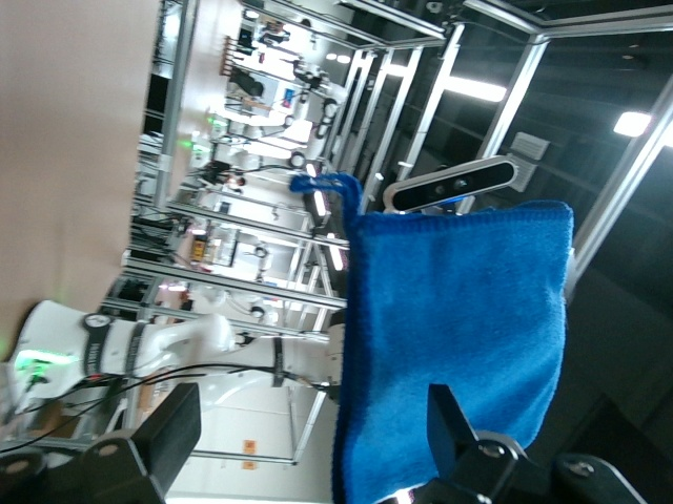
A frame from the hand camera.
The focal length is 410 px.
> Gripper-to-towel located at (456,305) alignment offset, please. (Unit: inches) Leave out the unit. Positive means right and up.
(2.3, 1.6)
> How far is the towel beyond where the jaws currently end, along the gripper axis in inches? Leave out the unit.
0.3
